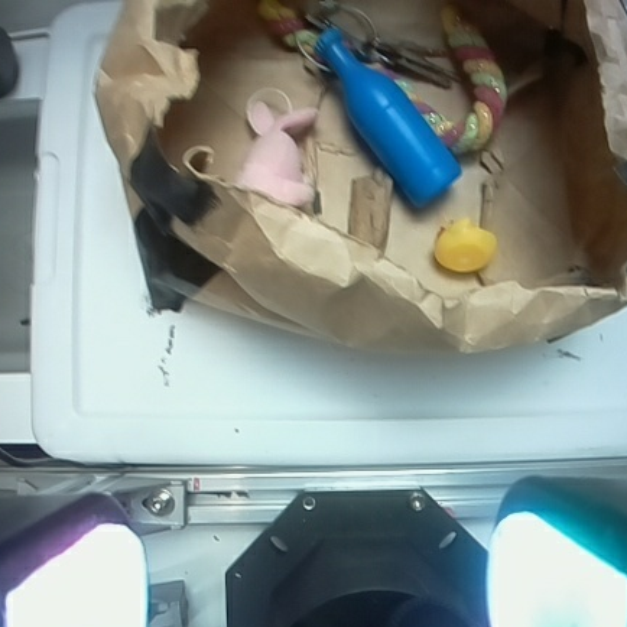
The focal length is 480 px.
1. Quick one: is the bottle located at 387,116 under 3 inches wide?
yes
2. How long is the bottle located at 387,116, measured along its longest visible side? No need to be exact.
My estimate is 4 inches.
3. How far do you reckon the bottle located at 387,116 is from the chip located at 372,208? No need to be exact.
Looks like 2 inches.
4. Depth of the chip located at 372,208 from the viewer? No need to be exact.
Depth: 11 inches.
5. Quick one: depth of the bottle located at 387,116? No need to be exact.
It's about 10 inches away.
